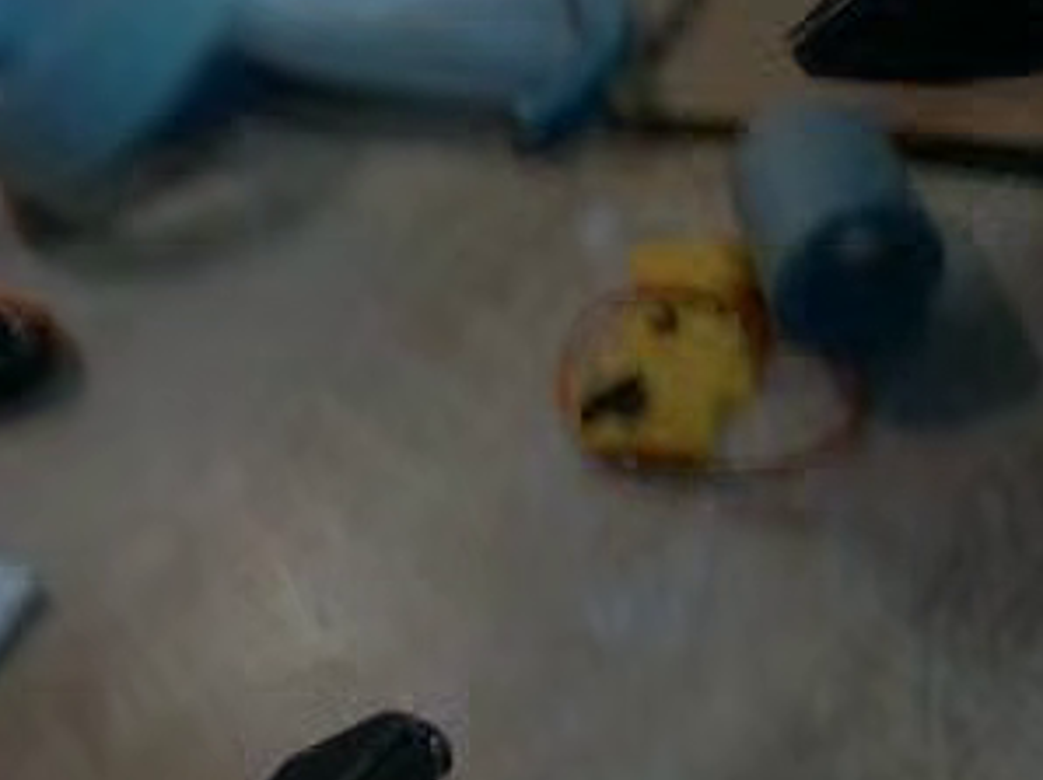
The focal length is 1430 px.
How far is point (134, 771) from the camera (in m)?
0.225
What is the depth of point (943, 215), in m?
0.247
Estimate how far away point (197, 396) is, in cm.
26.9
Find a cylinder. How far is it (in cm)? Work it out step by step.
Pixel: (834, 267)
Opposite edges: (778, 102), (891, 351)
Size in pixels = sqrt((891 - 778)**2 + (351 - 102)**2) = 273 px
True size ~ 4.6 cm
Depth = focal length * true size / size in pixels = 1430 * 4.6 / 273 = 24.1 cm
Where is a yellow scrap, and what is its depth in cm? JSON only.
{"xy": [677, 351], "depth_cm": 24.1}
